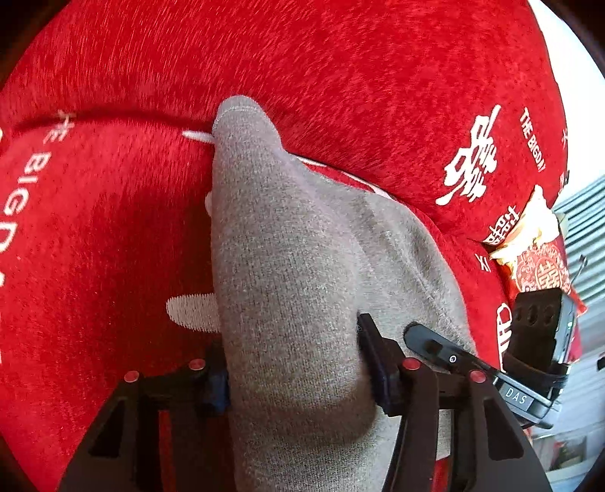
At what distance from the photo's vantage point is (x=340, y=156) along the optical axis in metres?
0.239

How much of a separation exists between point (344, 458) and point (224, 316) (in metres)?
0.075

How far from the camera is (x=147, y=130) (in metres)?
0.155

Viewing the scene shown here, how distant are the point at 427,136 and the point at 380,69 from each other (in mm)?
104

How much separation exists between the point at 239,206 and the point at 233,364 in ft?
0.224

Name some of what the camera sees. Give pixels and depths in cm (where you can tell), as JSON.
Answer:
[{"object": "red sofa seat", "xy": [94, 235]}, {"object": "grey knit garment", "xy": [280, 242], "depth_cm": 9.6}]

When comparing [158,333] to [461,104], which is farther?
[461,104]

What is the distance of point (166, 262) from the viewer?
128 millimetres

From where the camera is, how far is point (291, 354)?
7.8cm

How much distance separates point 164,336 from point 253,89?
18.7cm

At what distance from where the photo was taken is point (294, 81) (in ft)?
0.482

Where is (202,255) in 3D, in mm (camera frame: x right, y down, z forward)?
(-67, -2, 143)

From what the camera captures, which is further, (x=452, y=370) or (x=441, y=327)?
(x=441, y=327)

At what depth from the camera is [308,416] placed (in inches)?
2.78

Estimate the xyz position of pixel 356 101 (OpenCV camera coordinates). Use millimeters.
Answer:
(46, -140, 171)

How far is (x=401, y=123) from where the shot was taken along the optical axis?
196 millimetres

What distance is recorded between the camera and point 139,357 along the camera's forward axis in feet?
0.315

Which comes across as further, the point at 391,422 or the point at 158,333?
the point at 158,333
